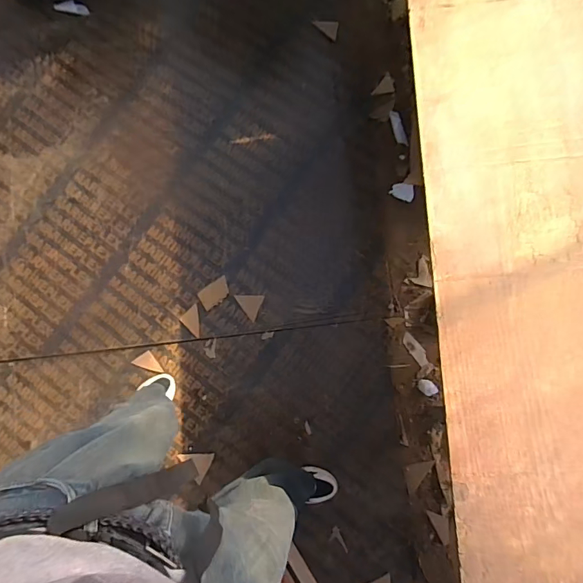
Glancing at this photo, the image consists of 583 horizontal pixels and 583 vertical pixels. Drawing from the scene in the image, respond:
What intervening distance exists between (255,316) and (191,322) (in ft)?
0.679

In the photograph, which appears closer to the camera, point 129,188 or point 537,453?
point 537,453

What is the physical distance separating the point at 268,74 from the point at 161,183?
512mm

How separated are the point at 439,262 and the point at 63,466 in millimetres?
614

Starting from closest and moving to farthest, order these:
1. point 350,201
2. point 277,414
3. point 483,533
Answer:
point 483,533
point 277,414
point 350,201

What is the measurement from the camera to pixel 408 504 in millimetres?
1237

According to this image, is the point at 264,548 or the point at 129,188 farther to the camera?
the point at 129,188

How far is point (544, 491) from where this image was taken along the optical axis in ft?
2.095

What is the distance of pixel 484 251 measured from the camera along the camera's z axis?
0.718 metres

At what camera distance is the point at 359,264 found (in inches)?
53.19

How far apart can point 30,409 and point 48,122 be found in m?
1.007

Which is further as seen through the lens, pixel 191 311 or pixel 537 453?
pixel 191 311

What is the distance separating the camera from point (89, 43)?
1.711 m

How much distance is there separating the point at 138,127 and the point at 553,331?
1.418 metres

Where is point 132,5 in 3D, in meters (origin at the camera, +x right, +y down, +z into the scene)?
(-0.576, -1.015, 1.693)

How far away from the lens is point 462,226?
0.731 metres

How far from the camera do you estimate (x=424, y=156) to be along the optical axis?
0.763m

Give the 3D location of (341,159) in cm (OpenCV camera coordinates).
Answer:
(16.0, -42.4, 151.4)

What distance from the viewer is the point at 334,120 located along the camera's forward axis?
60.98 inches

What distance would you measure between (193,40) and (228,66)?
175 millimetres

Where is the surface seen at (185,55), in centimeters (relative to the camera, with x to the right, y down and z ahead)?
(-36.1, -78.3, 156.9)

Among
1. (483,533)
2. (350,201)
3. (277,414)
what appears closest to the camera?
(483,533)

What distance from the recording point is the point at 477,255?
71.6 cm
